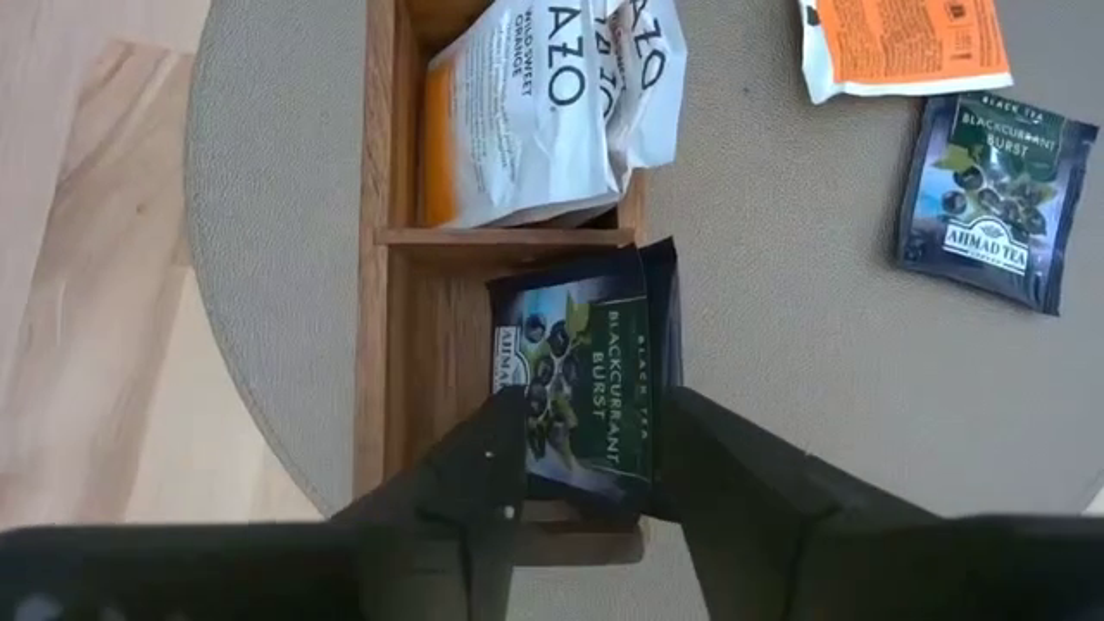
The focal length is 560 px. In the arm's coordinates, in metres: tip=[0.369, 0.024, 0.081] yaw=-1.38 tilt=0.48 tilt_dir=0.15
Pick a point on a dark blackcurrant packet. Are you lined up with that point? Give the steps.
Dark blackcurrant packet: at (589, 380)
Going straight down, the gripper lands at: (585, 402)
Gap right in the picture ≈ 0.001 m
Gap up in the picture ≈ 0.005 m
Picture right, in the arm's axes = (cos(yaw), sin(yaw)) = (cos(-1.38), sin(-1.38)) = (0.190, -0.982)
Picture up, in the arm's axes = (-sin(yaw), cos(yaw)) = (0.982, 0.190)
Move = gap right · picture right + gap up · picture up = 0.001 · (0.190, -0.982) + 0.005 · (0.982, 0.190) = (0.005, 0.000) m
New position = tip + move = (0.369, 0.024) + (0.005, 0.000) = (0.374, 0.024) m
Length of the move = √(0.005² + 0.000²) = 0.005 m
Lined up (within 0.02 m)? 0.005 < 0.02, so yes
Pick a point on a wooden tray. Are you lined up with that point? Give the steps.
Wooden tray: at (375, 295)
Going straight down, the gripper lands at: (585, 402)
Gap right in the picture ≈ -0.056 m
Gap up in the picture ≈ 0.028 m
Picture right, in the arm's axes = (cos(yaw), sin(yaw)) = (cos(-1.38), sin(-1.38)) = (0.190, -0.982)
Picture up, in the arm's axes = (-sin(yaw), cos(yaw)) = (0.982, 0.190)
Move = gap right · picture right + gap up · picture up = -0.056 · (0.190, -0.982) + 0.028 · (0.982, 0.190) = (0.017, 0.060) m
New position = tip + move = (0.369, 0.024) + (0.017, 0.060) = (0.386, 0.084) m
Length of the move = √(0.017² + 0.060²) = 0.062 m
Lined up (within 0.02 m)? 0.062 ≥ 0.02, so no
